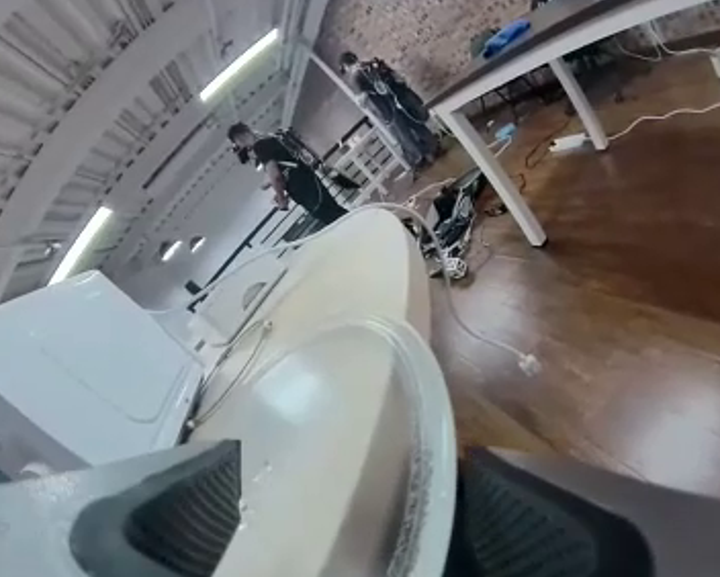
the plate at [338, 461] depth estimate: 11.9 cm
the point at [483, 31] camera distance: 215.0 cm
closer to viewer the point at [614, 352] vs the point at [510, 271]: The point at [614, 352]
nearest pick (the point at [373, 504], the point at [588, 430]): The point at [373, 504]
